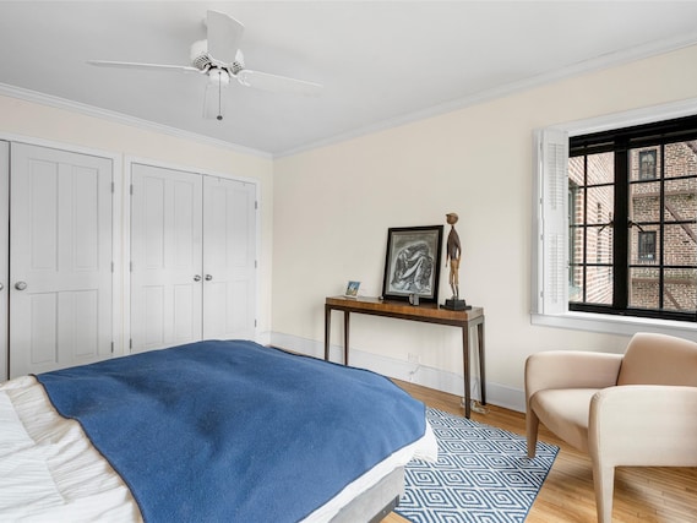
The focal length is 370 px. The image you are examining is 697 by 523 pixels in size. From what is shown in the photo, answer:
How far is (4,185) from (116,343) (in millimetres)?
1607

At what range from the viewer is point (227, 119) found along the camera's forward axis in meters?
3.63

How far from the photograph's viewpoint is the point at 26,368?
3.11 meters

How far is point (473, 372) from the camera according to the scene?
308 cm

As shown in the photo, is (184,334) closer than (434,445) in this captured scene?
No

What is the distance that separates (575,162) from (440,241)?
3.91ft

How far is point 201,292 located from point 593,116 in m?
3.99

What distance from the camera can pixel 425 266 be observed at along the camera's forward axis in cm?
330

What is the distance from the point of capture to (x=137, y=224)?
374 cm

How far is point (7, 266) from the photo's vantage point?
3011 millimetres

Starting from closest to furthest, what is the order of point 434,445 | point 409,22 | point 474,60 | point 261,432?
point 261,432
point 434,445
point 409,22
point 474,60

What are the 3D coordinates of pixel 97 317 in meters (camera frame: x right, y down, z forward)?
(-2.33, 0.52, 3.48)

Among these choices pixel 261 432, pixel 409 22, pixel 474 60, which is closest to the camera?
pixel 261 432

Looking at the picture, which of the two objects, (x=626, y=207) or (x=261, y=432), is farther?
(x=626, y=207)

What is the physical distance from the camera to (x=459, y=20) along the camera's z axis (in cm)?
211

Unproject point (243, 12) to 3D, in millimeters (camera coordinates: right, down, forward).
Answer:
(-578, -1367, 2050)

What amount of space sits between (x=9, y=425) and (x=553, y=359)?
248cm

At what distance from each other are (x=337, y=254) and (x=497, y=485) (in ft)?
8.74

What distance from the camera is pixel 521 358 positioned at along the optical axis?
2.87m

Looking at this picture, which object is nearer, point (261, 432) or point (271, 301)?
point (261, 432)

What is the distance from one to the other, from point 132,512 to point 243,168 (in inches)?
164

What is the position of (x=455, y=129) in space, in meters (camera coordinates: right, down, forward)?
(0.92, -1.14, 3.20)

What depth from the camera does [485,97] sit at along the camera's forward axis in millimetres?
2999
